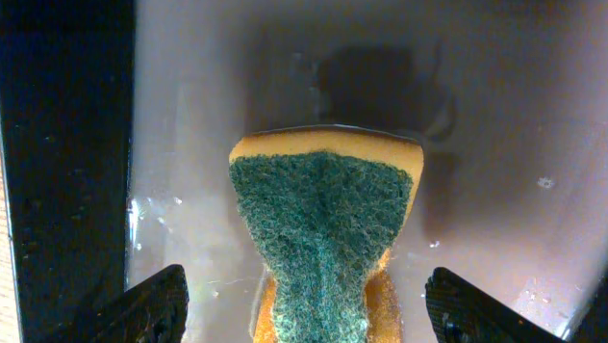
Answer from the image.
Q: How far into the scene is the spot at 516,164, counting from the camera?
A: 9.7 cm
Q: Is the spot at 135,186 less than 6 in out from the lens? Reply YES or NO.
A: YES
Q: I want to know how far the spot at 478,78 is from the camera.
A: 9.2 cm
